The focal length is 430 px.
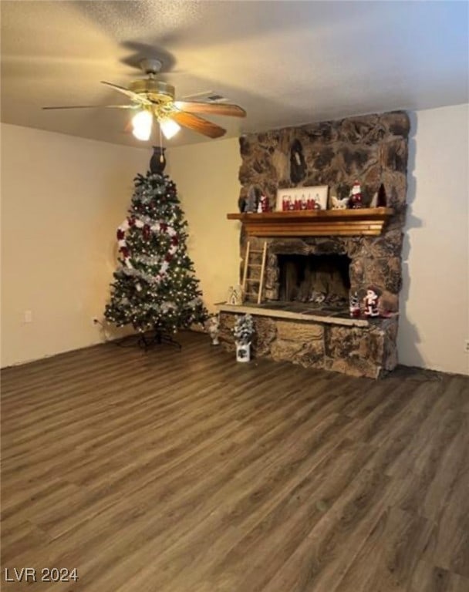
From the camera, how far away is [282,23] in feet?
7.47

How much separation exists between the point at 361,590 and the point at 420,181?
11.6 feet

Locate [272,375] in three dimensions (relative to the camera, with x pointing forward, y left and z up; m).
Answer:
(4.06, -0.36, -0.75)

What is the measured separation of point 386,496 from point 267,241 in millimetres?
3249

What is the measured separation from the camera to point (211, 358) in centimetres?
459

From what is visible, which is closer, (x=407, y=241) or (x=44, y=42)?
(x=44, y=42)

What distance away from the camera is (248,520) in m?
2.04

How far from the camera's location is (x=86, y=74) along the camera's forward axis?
2.99 m

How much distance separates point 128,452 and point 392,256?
118 inches

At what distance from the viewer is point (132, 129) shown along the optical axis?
3154mm

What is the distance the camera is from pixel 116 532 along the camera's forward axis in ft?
6.41

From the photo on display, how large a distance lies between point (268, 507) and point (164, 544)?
0.54 meters

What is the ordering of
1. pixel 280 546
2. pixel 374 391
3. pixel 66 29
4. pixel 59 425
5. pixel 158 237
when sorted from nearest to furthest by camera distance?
pixel 280 546 → pixel 66 29 → pixel 59 425 → pixel 374 391 → pixel 158 237

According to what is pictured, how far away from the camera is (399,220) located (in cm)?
416

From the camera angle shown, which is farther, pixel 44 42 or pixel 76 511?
pixel 44 42

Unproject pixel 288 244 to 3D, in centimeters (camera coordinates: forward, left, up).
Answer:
(481, -60, 57)

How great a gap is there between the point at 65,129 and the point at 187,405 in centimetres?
320

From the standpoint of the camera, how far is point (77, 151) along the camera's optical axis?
193 inches

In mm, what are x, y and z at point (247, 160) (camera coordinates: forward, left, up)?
(5047, -149, 1590)

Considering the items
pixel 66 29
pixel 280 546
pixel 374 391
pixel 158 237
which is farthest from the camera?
pixel 158 237

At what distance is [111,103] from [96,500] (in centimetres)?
311

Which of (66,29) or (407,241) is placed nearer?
(66,29)

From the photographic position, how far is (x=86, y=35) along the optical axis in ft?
7.88
